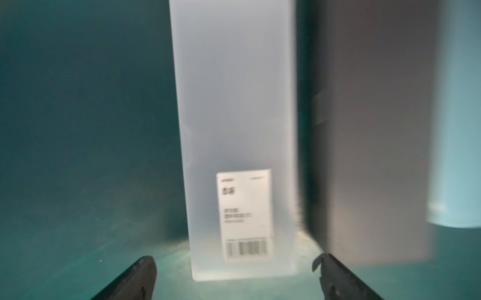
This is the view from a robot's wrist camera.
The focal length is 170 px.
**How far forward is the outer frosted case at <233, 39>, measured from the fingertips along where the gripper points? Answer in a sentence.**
It's 53 millimeters.

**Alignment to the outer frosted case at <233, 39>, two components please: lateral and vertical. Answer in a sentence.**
Translate 3 millimeters to the left and 102 millimeters up.

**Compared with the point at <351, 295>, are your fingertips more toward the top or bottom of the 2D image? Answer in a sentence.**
The fingertips are nearer the top of the 2D image than the point at <351, 295>.

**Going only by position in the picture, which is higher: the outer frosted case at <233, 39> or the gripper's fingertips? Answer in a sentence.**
The outer frosted case at <233, 39> is higher in the picture.

